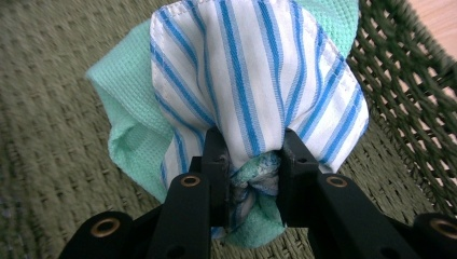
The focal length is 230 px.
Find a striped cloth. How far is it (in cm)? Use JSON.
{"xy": [252, 78], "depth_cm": 8.6}
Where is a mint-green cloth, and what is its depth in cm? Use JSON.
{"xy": [120, 73], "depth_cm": 10.8}
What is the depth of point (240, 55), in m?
0.087
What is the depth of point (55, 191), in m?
0.158
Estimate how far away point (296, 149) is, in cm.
8.3
